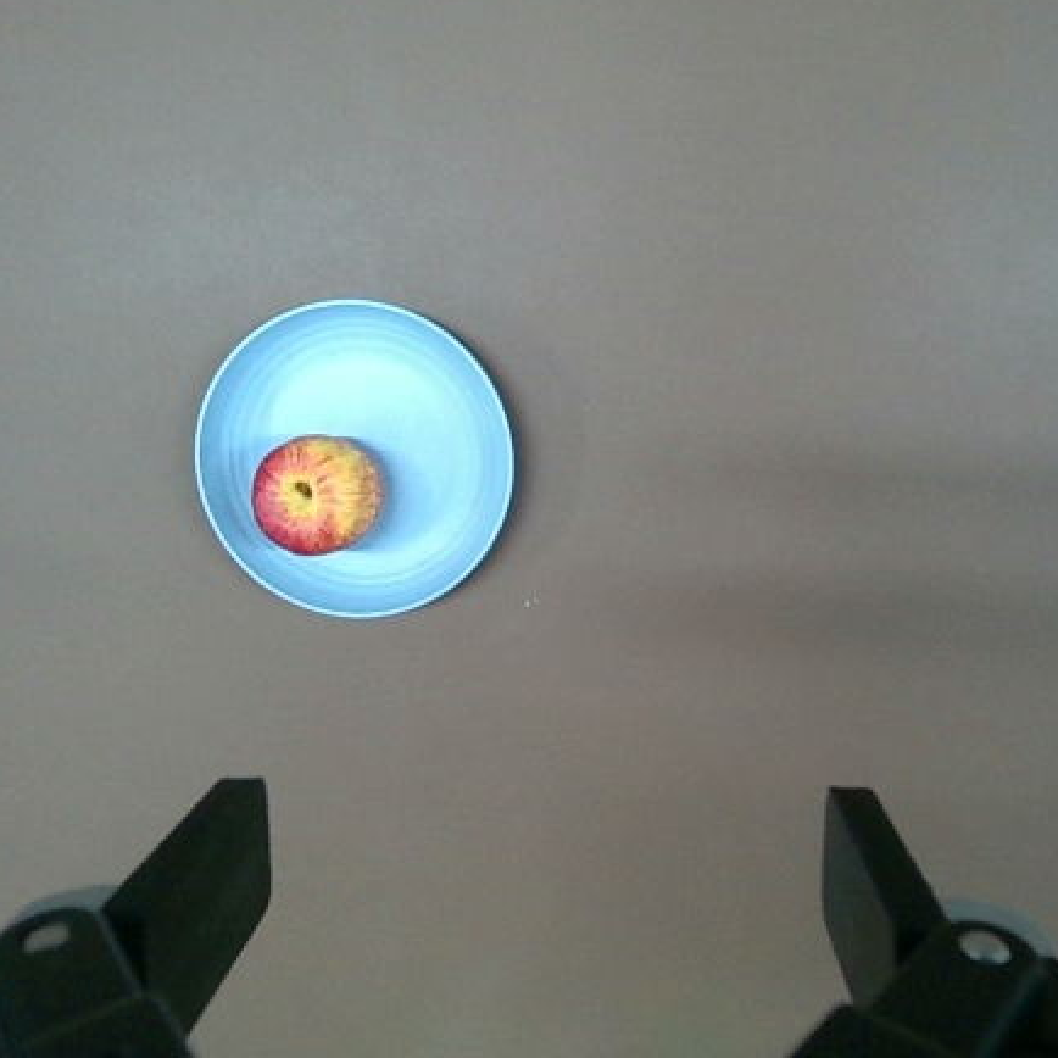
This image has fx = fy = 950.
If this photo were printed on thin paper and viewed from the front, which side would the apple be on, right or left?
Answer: left
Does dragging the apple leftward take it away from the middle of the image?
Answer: yes
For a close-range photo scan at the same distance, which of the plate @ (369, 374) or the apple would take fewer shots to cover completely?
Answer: the apple
